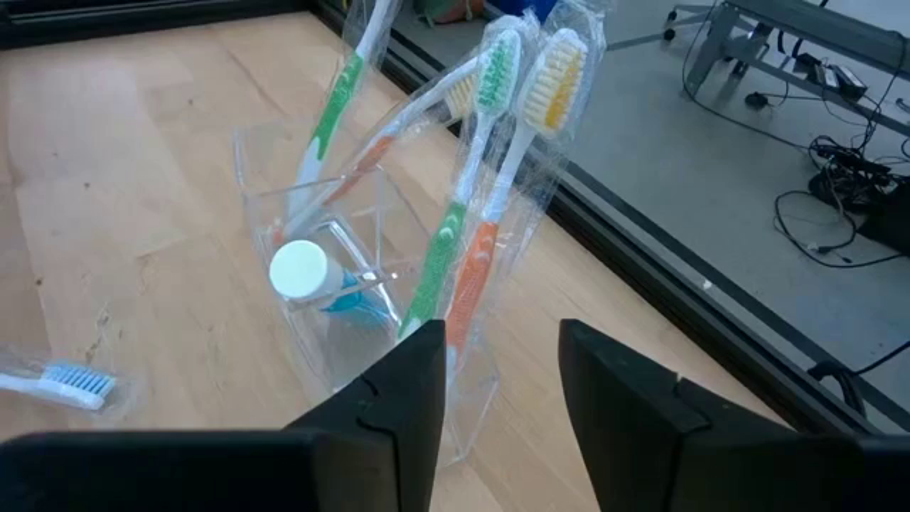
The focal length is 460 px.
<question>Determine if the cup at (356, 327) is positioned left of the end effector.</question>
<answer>Yes.</answer>
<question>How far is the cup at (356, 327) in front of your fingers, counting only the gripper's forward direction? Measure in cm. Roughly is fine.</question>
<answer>13 cm.</answer>
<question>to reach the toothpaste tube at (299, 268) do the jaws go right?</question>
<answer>No.</answer>
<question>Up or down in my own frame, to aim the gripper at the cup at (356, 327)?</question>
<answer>Down.</answer>
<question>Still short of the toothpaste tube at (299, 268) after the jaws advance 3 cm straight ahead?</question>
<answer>Yes.</answer>
